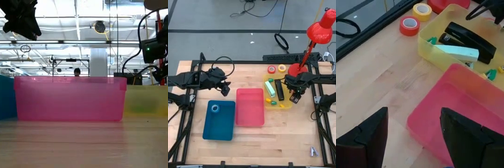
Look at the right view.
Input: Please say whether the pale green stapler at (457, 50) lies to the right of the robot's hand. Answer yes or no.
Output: yes
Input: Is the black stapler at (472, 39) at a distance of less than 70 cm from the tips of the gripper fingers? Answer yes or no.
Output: yes
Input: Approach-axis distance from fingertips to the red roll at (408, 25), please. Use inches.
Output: about 15.7 in
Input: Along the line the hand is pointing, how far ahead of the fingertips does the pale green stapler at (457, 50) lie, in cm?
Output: about 28.6 cm
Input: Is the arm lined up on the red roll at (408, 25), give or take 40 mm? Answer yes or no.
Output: no
